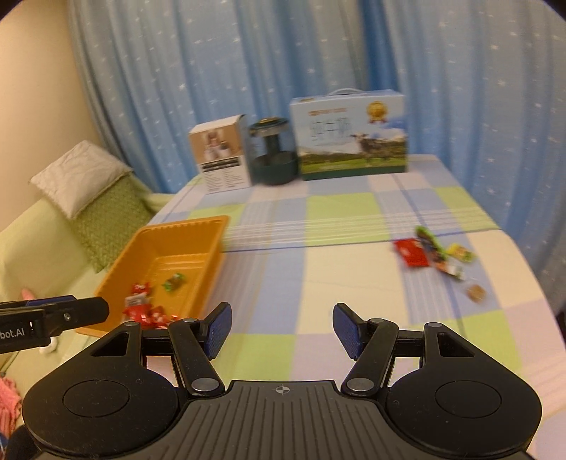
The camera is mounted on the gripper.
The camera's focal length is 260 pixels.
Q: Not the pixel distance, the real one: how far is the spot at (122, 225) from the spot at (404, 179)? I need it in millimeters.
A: That's roughly 1208 mm.
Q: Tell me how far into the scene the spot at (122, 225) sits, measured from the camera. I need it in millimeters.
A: About 1122 mm from the camera.
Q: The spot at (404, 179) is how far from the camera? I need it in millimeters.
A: Estimated at 581 mm.
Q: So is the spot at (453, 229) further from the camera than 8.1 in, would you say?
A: Yes
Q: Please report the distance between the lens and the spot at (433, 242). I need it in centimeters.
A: The spot at (433, 242) sits about 35.9 cm away.
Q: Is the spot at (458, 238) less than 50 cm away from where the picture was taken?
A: Yes
